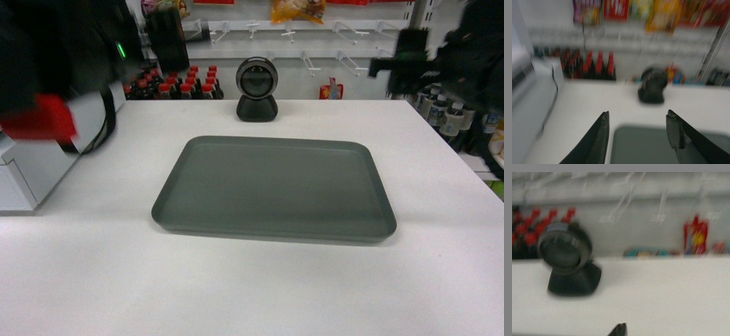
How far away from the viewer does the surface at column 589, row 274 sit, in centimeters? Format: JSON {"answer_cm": 47.5}
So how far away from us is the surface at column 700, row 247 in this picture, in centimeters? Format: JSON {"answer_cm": 96.5}
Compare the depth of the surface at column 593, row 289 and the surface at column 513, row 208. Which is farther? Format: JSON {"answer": "surface at column 513, row 208"}
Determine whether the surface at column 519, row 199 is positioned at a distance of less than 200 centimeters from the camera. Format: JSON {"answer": true}
